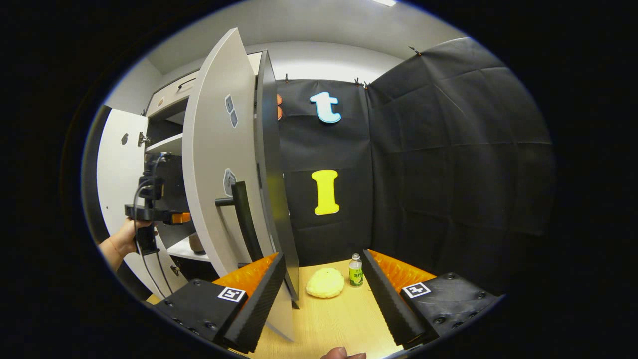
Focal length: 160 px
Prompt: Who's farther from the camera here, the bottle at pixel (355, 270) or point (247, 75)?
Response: the bottle at pixel (355, 270)

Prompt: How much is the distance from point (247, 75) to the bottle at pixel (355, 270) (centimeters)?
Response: 85.9 cm

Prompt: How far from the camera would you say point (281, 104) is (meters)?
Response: 0.931 m

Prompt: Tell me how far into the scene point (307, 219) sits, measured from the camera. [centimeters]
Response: 102.8 cm

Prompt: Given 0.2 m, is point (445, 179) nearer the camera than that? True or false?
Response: false

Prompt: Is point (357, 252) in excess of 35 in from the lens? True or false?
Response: true

